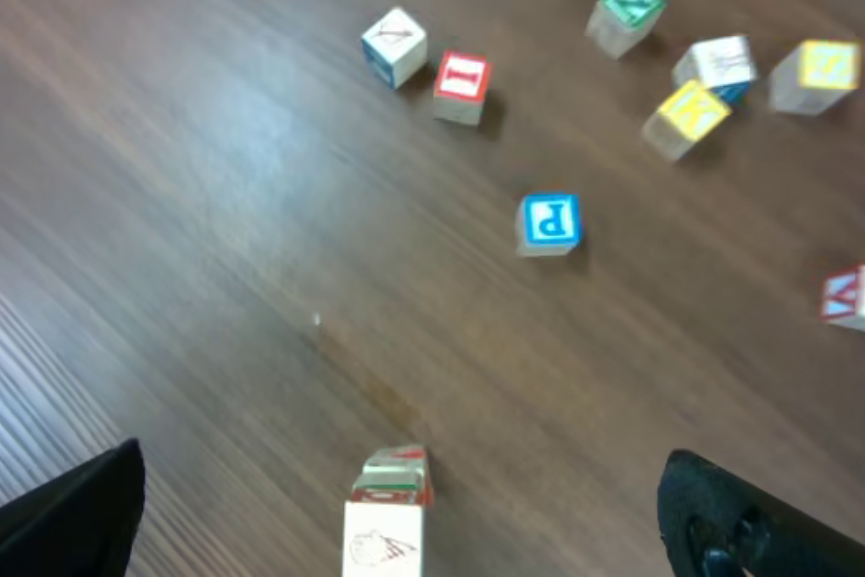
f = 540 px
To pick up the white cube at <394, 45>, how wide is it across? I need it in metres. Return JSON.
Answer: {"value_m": 0.038}
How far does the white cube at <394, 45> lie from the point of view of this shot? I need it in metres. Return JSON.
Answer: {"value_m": 0.336}
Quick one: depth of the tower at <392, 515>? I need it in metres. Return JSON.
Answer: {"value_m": 0.203}
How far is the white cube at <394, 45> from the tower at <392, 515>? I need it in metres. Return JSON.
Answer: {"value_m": 0.272}
